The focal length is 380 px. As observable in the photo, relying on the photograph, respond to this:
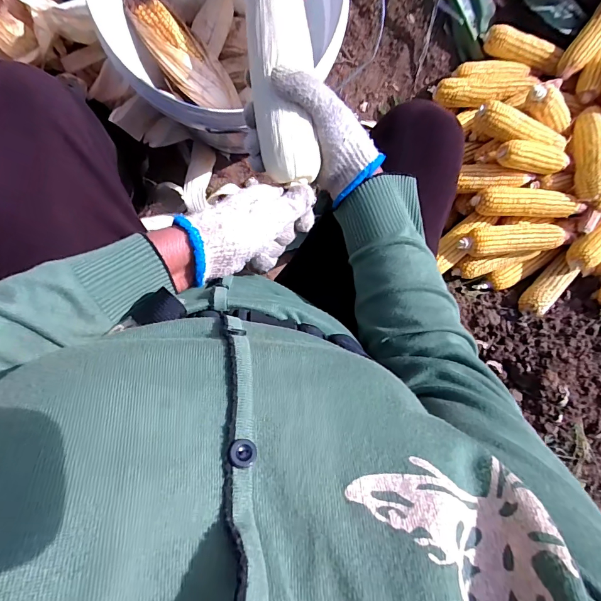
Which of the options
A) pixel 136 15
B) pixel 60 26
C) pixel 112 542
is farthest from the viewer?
pixel 60 26

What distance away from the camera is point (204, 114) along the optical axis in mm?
488

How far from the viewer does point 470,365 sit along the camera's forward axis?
30.7cm

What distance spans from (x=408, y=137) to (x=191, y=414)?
0.344 m

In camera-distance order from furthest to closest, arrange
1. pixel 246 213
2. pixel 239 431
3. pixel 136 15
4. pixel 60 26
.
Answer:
pixel 60 26, pixel 136 15, pixel 246 213, pixel 239 431

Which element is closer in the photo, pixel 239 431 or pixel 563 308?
pixel 239 431

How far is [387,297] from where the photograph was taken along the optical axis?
339 millimetres

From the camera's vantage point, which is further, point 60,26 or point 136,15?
point 60,26

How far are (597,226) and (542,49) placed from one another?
1.274ft

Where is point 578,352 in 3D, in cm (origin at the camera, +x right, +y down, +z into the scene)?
(60.0, 11.3, 80.9)

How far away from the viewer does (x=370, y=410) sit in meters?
0.194

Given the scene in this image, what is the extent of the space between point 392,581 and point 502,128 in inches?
30.72

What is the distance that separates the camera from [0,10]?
56.0 cm

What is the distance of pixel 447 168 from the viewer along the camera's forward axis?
0.404 m

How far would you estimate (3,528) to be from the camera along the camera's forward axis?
0.391 feet

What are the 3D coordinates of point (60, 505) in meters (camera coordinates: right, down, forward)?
(-0.082, 0.070, 0.128)

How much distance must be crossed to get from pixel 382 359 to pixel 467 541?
0.619ft

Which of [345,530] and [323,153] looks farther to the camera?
[323,153]

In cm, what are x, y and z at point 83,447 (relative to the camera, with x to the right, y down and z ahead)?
(-8.3, 5.6, 14.4)

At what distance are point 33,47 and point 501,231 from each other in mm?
859

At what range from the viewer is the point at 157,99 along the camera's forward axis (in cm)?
47.4

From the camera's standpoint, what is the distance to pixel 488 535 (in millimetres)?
159
